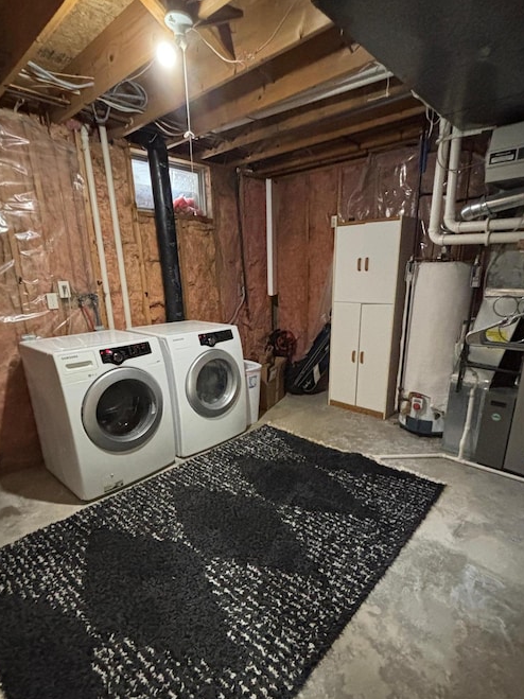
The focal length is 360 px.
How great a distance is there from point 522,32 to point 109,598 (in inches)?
101

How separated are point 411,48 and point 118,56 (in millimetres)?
1406

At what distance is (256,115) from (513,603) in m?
3.02

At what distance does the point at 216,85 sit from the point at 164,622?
8.42ft

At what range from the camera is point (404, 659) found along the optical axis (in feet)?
3.74

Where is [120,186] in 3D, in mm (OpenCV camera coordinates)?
(-1118, -1268, 3005)

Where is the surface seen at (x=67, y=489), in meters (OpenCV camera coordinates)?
(-1.24, 0.90, 2.23)

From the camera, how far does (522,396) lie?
2149mm

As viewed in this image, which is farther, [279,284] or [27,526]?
[279,284]

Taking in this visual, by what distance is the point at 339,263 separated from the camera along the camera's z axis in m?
3.28

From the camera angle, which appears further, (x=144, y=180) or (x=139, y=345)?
(x=144, y=180)

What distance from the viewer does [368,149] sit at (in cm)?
336

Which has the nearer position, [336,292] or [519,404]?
[519,404]

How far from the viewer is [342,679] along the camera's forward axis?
3.54ft

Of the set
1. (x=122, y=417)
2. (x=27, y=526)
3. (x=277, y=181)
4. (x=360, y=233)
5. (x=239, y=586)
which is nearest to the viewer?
(x=239, y=586)

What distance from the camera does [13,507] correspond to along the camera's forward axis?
2.06 m

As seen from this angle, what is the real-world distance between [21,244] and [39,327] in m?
0.55

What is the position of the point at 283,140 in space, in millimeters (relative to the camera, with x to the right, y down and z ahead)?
(192, -1785, 3316)

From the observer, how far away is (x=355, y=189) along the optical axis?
364 centimetres

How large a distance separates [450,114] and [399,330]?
5.05 ft

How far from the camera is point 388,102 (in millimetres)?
2404

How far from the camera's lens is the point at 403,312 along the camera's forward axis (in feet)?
10.2

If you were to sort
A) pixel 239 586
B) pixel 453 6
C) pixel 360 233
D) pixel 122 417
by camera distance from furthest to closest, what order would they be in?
pixel 360 233 > pixel 122 417 > pixel 239 586 > pixel 453 6
